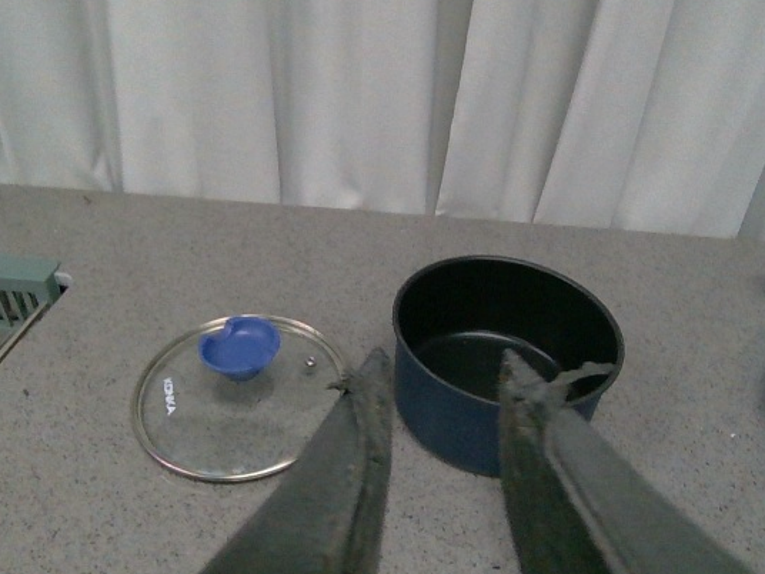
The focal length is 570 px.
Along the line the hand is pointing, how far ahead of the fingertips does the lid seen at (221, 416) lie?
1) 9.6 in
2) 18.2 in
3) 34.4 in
1)

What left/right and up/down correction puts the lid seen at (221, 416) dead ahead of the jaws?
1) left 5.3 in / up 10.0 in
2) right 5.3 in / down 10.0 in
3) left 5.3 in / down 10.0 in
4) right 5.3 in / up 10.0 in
3)

